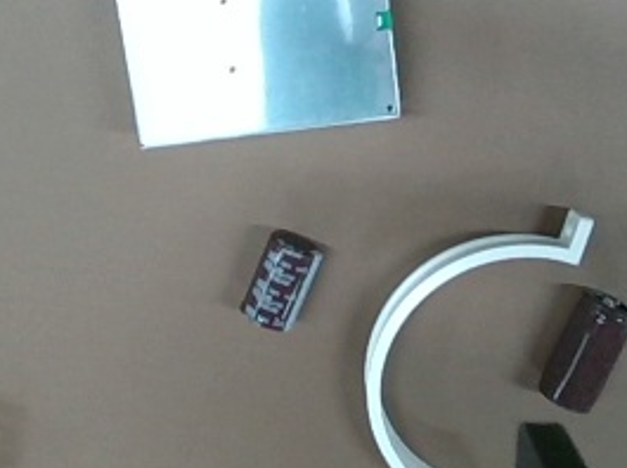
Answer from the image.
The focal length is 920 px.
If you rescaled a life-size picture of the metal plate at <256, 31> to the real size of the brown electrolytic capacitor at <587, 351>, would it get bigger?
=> no
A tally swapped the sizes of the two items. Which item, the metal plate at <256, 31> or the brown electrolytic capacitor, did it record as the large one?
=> the brown electrolytic capacitor
